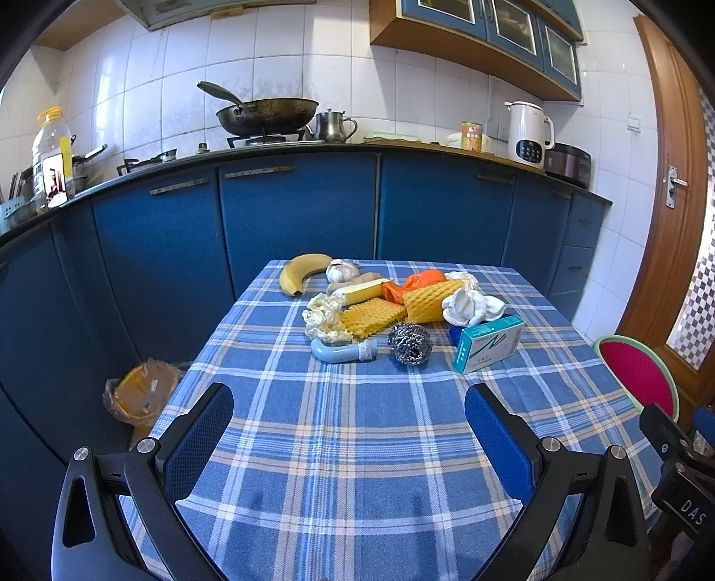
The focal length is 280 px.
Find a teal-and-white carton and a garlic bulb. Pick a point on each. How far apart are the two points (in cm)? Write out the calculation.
Teal-and-white carton: pixel (485, 343), depth ≈ 26.3 cm
Garlic bulb: pixel (341, 271), depth ≈ 44.5 cm
Gap in the image plane ≈ 18.3 cm
Depth gap = 44.5 - 26.3 = 18.2 cm
Straight-line distance = √(gap in the image plane² + depth gap²) = √(18.3² + 18.2²) = 25.8 cm
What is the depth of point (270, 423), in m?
0.219
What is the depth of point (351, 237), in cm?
68.7
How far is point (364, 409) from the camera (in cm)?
23.8
